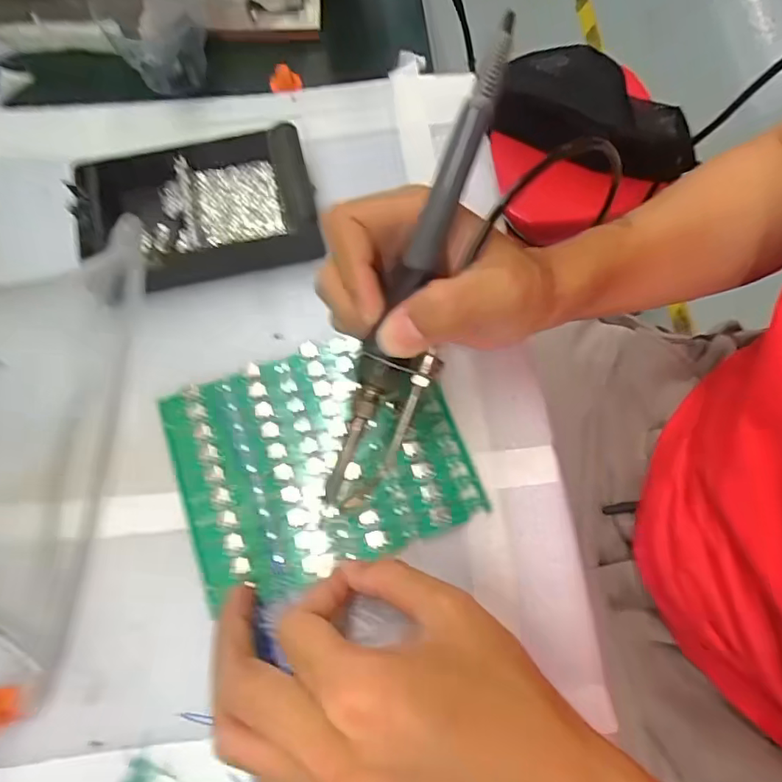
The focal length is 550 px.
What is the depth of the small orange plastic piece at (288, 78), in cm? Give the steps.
Opposite edges: (269, 80), (302, 81)
Physical span across the line of sight ~ 2.2 cm
Apparent span = sqrt((302 - 269)**2 + (81 - 80)**2) = 33 px
Distance = focal length * physical span / apparent span = 550 * 2.2 / 33 = 36.7 cm
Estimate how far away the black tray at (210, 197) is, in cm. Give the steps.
Opposite edges: (78, 236), (314, 187)
Physical span across the line of sight ~ 13.5 cm
Apparent span = sqrt((314 - 78)**2 + (236 - 187)**2) = 241 px
Distance = focal length * physical span / apparent span = 550 * 13.5 / 241 = 30.8 cm
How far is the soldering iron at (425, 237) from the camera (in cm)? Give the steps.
Opposite edges: (505, 12), (380, 480)
Physical span across the line of sight ~ 20.1 cm
Apparent span = sqrt((505 - 380)**2 + (480 - 12)**2) = 484 px
Distance = focal length * physical span / apparent span = 550 * 20.1 / 484 = 22.8 cm
